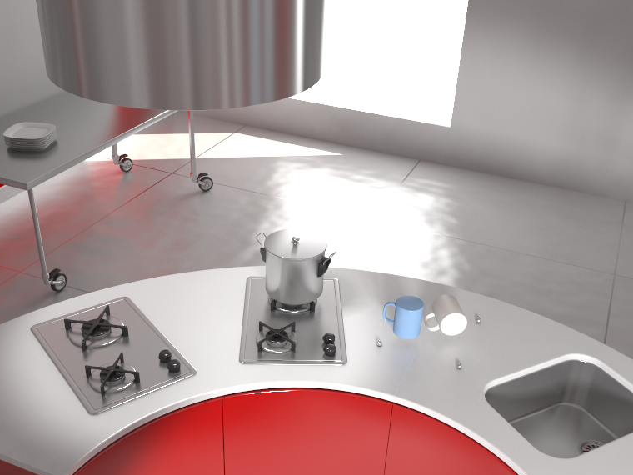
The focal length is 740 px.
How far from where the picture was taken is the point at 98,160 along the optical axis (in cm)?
540

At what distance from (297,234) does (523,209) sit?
3.09m

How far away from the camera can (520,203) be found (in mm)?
5058

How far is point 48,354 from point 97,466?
0.41 meters

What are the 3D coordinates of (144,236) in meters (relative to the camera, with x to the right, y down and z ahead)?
(-1.03, -0.01, 4.44)

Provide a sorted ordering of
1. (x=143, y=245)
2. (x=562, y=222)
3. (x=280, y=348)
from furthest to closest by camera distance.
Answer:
(x=562, y=222) → (x=143, y=245) → (x=280, y=348)

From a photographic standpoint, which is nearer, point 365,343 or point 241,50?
point 241,50

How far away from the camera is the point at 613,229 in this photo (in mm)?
4773

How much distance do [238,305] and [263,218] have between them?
2453mm

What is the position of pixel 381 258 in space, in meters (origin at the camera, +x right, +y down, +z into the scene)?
(0.38, 0.12, 4.32)

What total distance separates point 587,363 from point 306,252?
0.88 m

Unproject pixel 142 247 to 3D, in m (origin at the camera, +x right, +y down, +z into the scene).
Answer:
(-1.01, 0.06, 4.31)

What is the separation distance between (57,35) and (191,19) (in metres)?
0.31

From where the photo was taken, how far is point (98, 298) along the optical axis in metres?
2.28

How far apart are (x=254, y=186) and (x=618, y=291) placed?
244 cm

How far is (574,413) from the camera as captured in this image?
2.17 m

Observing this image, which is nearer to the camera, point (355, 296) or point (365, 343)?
point (365, 343)

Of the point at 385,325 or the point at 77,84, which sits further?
the point at 385,325

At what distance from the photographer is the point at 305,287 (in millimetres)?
2194

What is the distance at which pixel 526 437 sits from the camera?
2074mm

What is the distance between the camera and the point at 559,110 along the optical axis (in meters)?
5.09

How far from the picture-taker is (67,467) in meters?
1.67

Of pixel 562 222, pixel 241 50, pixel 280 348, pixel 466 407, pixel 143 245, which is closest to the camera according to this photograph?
pixel 241 50
